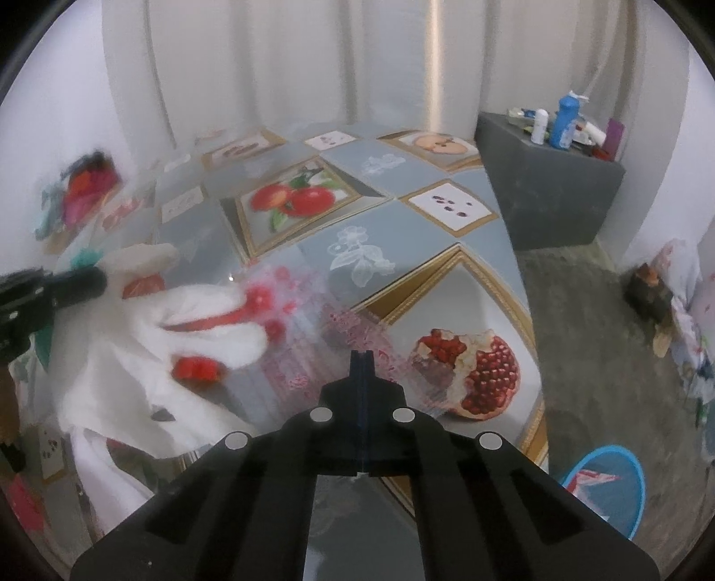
**Question:** Does the spot at pixel (x=484, y=257) or the spot at pixel (x=266, y=120) sit farther from the camera?
**Answer:** The spot at pixel (x=266, y=120) is deeper.

**Question:** How much distance lies between the spot at pixel (x=266, y=120) and the spot at pixel (x=234, y=213), point to point? No need to be exact.
**Answer:** Roughly 956 millimetres.

**Question:** What's the distance to the spot at pixel (x=564, y=337) from the camera position? No need to be exact.
**Answer:** Depth: 633 millimetres.

